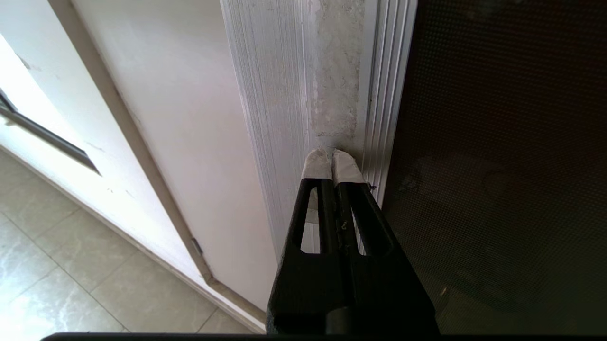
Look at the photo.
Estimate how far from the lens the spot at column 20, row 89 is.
132.6 centimeters.

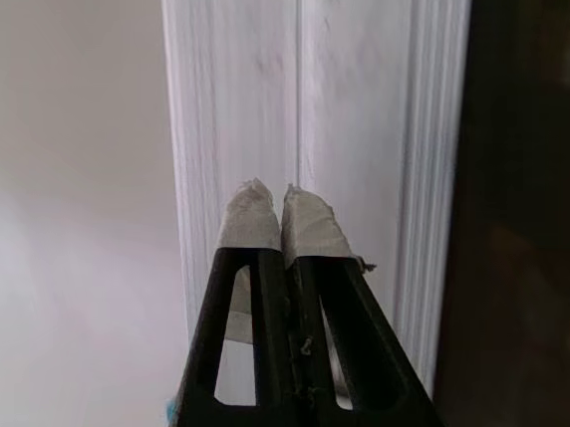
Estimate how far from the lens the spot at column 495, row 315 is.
37.5 centimeters.

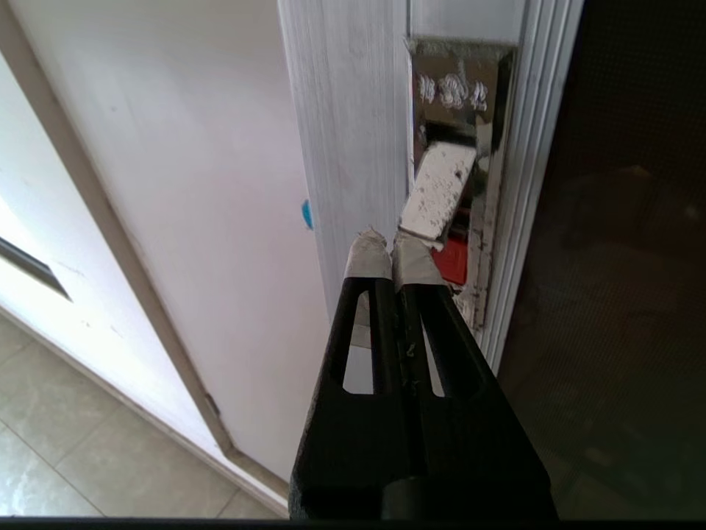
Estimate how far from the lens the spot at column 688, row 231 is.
32.0 centimeters.

